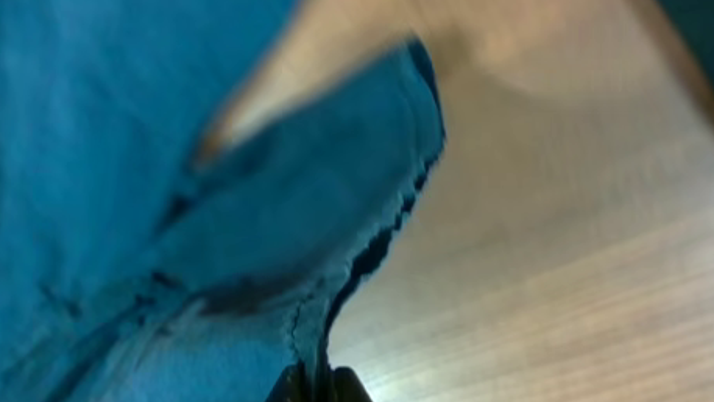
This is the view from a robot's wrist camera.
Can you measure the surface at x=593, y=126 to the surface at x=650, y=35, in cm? 4.9 cm
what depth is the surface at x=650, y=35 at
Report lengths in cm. 25.1 cm
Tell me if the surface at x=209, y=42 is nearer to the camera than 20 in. Yes
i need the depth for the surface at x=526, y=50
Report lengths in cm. 26.6 cm
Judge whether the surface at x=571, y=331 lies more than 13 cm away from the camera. Yes
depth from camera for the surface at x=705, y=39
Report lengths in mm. 244 mm
